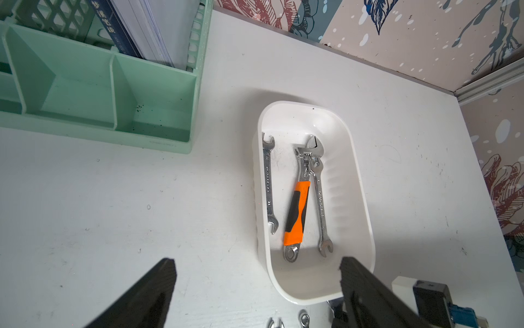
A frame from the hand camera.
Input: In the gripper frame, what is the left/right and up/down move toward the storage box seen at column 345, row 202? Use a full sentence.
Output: Move the gripper 14.0 centimetres to the right and 10.3 centimetres down.
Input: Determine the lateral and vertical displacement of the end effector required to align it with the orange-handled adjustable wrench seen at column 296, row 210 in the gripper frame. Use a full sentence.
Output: Move the gripper 6.0 centimetres to the right and 11.2 centimetres down.
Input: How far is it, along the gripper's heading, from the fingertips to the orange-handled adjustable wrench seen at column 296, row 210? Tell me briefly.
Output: Estimated 16.7 centimetres.
